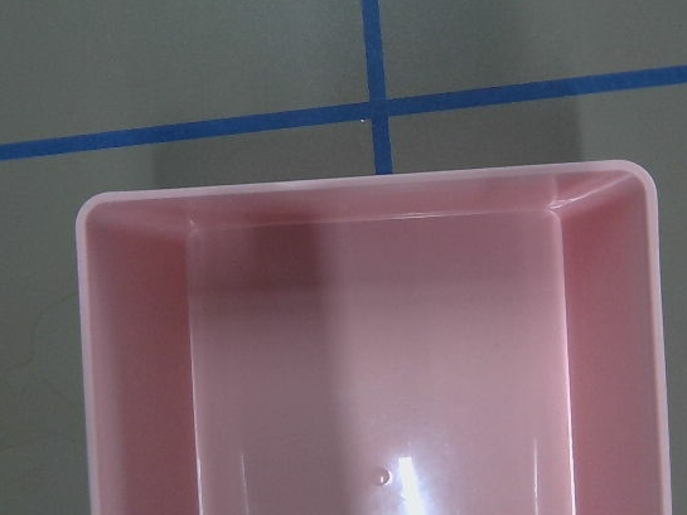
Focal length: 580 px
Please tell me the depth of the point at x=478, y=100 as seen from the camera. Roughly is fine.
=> About 0.34 m.
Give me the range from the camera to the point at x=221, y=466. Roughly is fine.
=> Roughly 0.36 m from the viewpoint.
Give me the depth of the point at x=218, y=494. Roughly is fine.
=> It's about 0.36 m away.
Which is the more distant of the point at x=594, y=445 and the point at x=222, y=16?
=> The point at x=222, y=16 is farther.
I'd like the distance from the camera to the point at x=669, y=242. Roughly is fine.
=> I'd say 0.33 m.
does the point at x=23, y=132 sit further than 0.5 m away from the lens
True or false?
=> False.
